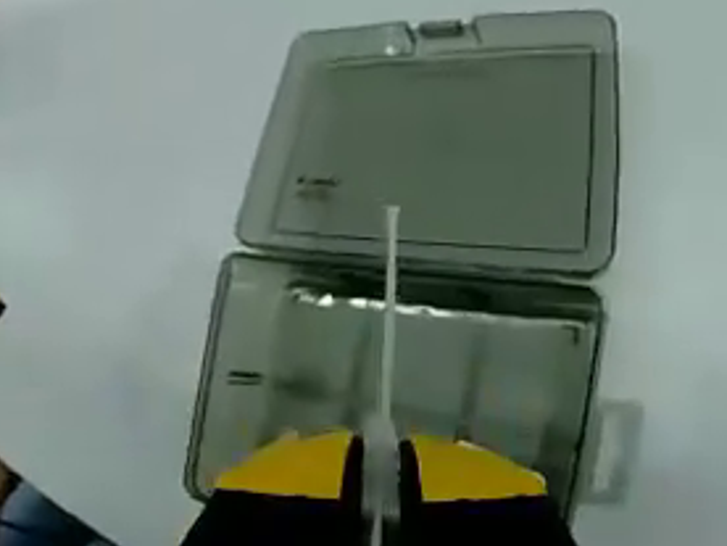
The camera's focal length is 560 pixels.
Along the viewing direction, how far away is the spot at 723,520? approx. 174 mm
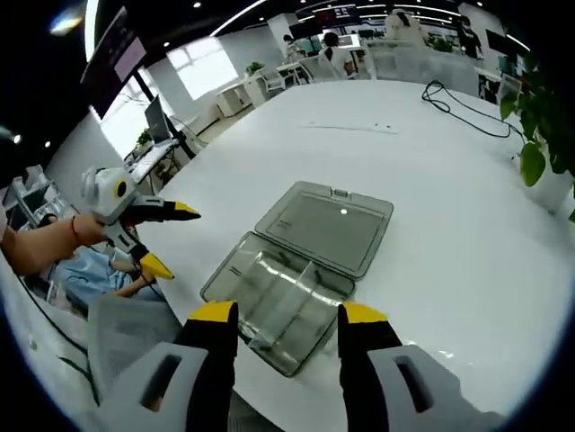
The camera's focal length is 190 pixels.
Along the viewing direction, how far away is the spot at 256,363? approx. 180 mm
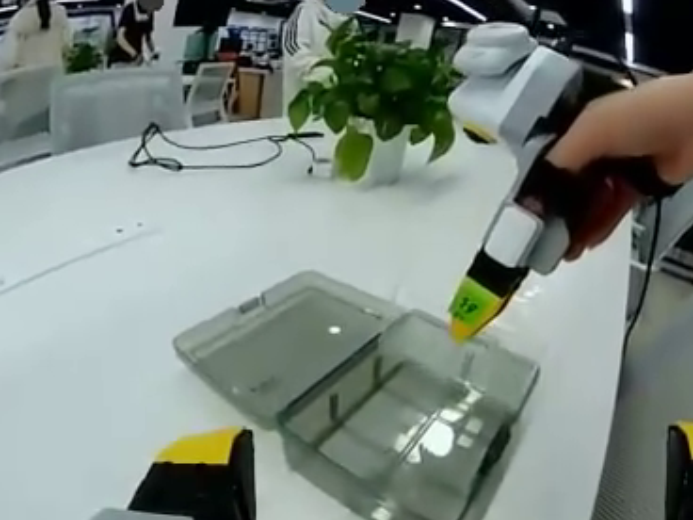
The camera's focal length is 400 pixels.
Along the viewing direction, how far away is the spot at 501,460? approx. 236 mm
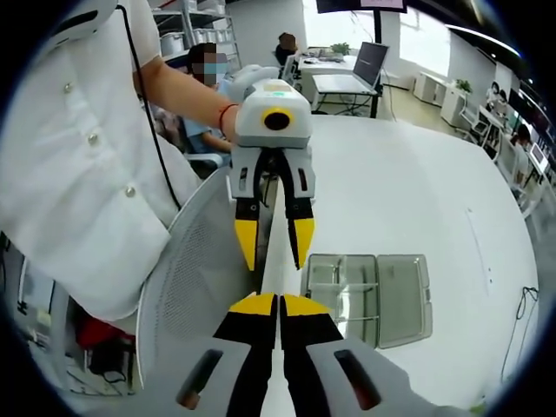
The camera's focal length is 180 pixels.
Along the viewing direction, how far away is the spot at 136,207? approx. 161 mm
